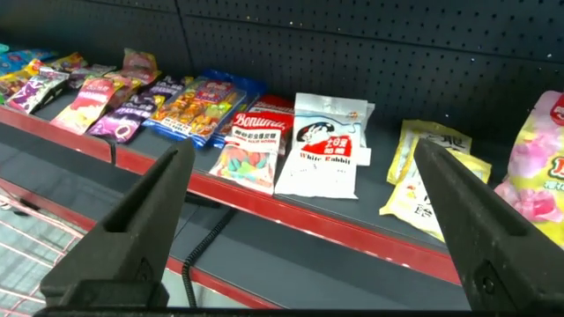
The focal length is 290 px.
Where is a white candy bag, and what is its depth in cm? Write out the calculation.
Position in the image: (318, 175)
Edges: (292, 143), (358, 151)
Apparent size = √((358 - 292)² + (151 - 143)²) = 66 px
True size ≈ 12.0 cm
Depth = focal length × true size / apparent size = 290 × 12.0 / 66 = 52.7 cm
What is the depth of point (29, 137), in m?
1.237
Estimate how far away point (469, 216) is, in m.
0.090
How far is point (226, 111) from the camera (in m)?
0.626
